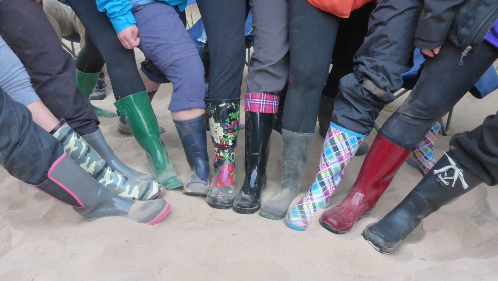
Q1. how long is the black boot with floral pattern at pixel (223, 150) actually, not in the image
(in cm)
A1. 36 cm.

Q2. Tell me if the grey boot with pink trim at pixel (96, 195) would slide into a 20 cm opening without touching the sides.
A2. Yep.

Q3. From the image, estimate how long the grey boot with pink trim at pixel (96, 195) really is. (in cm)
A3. 35 cm.

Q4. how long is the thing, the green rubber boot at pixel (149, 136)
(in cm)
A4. 36 cm.

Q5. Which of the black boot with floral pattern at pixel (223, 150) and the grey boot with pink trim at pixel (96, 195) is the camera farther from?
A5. The black boot with floral pattern.

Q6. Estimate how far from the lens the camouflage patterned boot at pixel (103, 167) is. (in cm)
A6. 139 cm.

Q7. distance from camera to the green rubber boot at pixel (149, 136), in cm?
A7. 154 cm.

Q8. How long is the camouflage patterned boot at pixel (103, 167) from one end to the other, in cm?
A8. 39 cm.

